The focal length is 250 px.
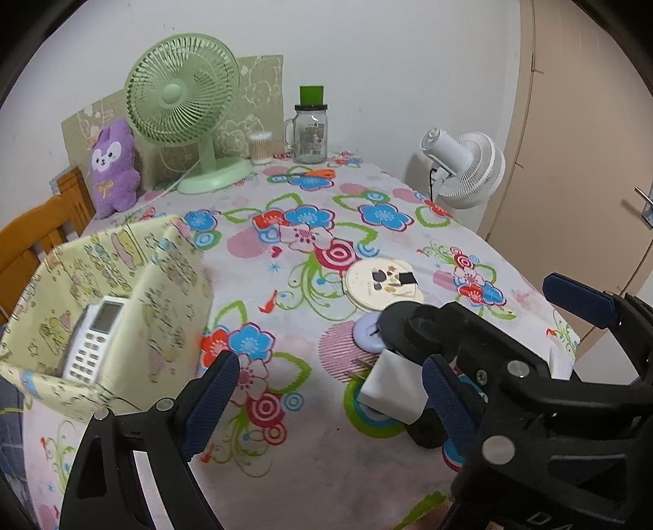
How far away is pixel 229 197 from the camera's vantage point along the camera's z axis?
0.403 m

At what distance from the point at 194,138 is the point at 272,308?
353 millimetres

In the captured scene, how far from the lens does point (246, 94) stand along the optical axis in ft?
1.489

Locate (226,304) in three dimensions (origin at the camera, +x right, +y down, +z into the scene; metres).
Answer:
(-0.100, 0.020, 0.232)

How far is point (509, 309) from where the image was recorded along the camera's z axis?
0.759 ft

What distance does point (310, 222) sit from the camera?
0.337 m

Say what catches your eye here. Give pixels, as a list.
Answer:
- yellow patterned box (102,310)

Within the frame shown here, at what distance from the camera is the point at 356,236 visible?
0.316m

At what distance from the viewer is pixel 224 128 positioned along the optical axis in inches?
19.34

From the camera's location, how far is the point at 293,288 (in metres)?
0.250

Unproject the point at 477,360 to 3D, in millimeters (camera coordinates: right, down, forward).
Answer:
(46, 23, 65)

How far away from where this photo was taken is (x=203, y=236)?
0.314 m

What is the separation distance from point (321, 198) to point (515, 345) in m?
0.374

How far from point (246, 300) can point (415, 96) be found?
81.2 centimetres

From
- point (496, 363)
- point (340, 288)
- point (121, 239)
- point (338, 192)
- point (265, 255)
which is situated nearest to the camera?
point (496, 363)

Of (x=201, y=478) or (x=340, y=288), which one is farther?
(x=340, y=288)

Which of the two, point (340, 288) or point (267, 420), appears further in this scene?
point (340, 288)

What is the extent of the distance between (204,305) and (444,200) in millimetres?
772
